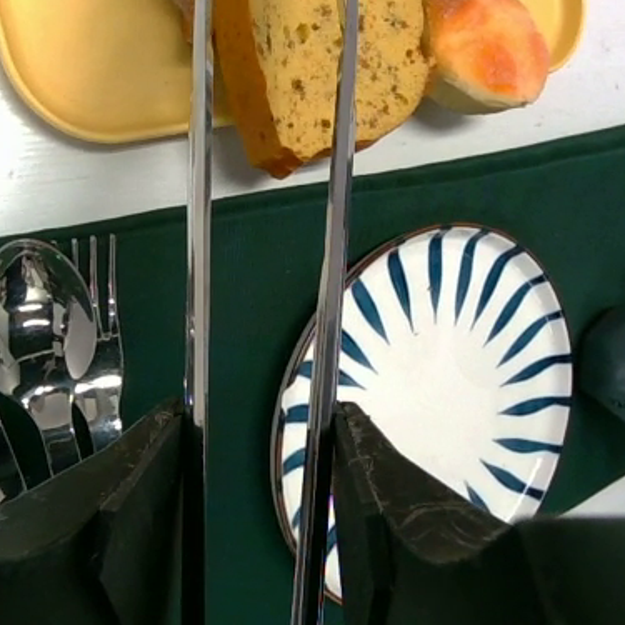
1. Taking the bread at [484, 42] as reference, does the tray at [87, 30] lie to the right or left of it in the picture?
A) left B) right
A) left
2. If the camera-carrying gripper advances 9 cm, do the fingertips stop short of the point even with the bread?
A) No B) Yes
B) Yes
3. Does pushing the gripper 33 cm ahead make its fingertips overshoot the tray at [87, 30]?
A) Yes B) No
A) Yes
